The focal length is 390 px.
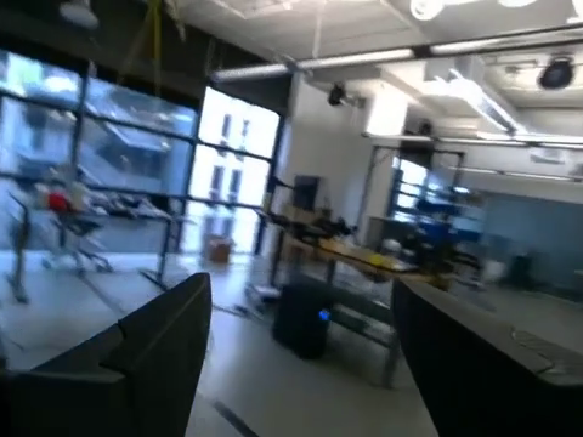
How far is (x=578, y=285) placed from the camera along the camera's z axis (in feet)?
15.463

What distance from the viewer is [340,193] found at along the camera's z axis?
5159mm

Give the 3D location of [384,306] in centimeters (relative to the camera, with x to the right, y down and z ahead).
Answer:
(68.4, 65.5, 296.2)

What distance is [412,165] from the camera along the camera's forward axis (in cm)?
501.2

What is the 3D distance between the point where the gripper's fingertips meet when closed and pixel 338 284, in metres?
3.489

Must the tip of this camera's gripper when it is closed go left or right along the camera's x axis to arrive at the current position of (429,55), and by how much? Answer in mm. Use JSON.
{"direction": "right", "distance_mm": 902}

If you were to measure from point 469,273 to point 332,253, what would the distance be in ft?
8.942

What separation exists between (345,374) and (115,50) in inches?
152.26

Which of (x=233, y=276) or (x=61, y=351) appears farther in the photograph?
(x=233, y=276)

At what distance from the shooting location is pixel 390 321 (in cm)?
286.9

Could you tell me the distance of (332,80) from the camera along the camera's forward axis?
525.9 cm

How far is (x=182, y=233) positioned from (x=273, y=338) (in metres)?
2.275

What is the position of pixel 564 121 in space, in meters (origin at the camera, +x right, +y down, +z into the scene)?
(3.139, -1.114, 4.719)

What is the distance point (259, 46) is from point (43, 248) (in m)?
3.375

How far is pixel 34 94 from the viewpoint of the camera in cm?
378.5

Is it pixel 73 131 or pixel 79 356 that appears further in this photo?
pixel 73 131

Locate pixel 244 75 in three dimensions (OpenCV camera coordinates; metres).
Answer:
(-0.496, -1.496, 4.112)

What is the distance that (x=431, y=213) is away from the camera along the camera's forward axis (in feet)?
16.400

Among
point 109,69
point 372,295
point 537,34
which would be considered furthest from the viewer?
point 109,69

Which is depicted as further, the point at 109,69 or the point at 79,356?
the point at 109,69

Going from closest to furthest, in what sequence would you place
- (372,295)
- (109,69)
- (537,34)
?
(537,34) < (372,295) < (109,69)

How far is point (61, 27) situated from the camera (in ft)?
12.054

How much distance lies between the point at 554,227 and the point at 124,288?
490.2cm

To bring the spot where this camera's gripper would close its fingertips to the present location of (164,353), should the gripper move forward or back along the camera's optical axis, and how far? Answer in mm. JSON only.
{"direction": "back", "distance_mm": 40}

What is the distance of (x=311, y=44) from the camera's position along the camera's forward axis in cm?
444.3

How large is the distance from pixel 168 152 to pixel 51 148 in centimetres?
127.7

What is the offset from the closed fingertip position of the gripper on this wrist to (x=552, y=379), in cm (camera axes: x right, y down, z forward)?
(3.5, 0.3, -5.1)
